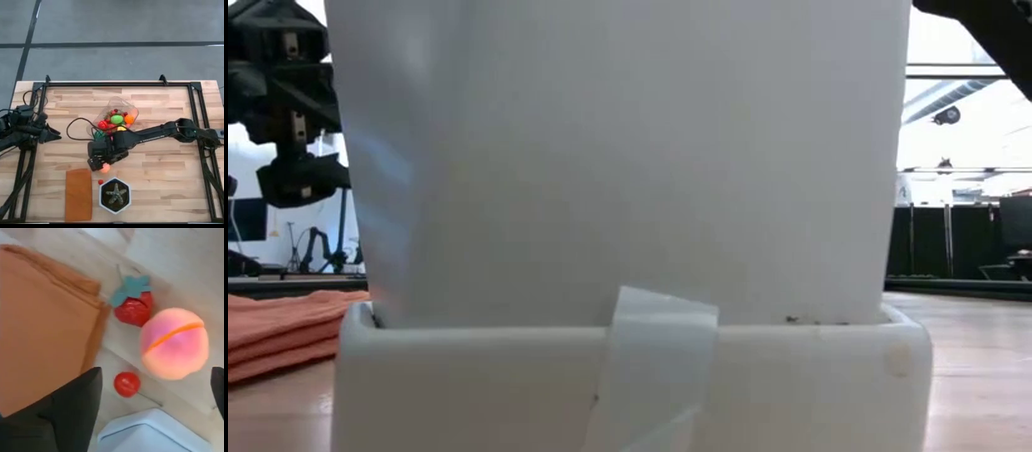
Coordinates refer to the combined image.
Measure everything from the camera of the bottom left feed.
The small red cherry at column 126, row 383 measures 2.5 centimeters across.
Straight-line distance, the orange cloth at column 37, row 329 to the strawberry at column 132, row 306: 11.9 centimeters.
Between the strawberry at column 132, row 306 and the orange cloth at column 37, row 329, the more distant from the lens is the orange cloth.
